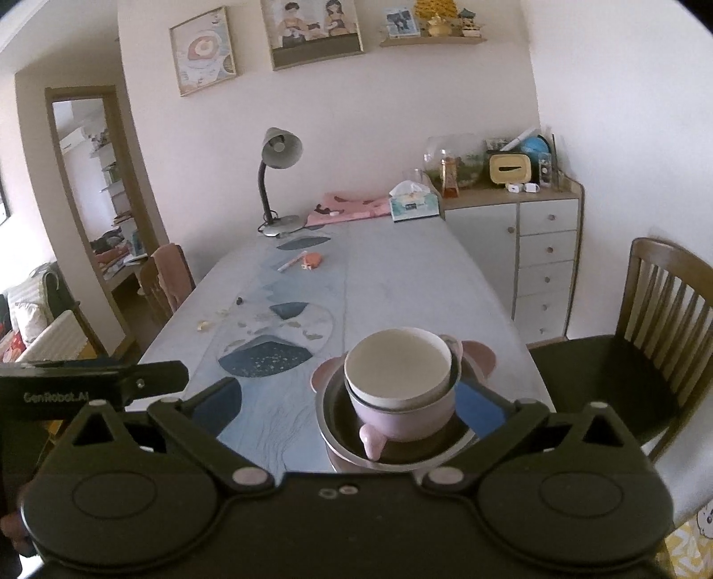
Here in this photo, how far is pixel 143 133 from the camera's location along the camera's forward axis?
1.250 meters

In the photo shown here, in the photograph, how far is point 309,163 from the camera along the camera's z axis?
53.57 inches

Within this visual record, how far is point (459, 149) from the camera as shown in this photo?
123.4 cm

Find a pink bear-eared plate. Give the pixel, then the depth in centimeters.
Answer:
[479,356], 40.6 centimeters

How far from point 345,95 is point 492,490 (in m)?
1.468

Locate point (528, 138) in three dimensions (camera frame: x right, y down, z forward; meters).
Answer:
(0.788, -0.726, 1.179)

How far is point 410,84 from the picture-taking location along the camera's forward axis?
3.820ft

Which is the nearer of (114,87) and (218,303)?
(218,303)

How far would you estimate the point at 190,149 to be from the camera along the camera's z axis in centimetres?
130.8

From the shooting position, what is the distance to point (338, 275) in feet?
2.761

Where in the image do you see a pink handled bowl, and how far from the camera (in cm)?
(401,421), 30.1 cm

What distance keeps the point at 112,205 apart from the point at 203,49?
2.855 m

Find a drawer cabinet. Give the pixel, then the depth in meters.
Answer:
(535, 250), 1.168 meters

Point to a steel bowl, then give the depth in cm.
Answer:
(330, 410), 36.4 cm

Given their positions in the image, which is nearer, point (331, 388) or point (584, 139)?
point (331, 388)

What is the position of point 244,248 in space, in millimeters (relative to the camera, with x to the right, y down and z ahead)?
(-396, -206, 1198)

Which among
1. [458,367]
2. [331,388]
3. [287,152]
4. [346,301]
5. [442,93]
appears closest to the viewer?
[458,367]

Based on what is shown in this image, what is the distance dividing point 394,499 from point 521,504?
0.023 metres

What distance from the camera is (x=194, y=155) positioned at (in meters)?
1.323

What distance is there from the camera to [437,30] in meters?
0.949

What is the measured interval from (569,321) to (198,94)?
2029 millimetres

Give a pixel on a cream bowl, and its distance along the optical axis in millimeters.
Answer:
(399, 363), 342 millimeters
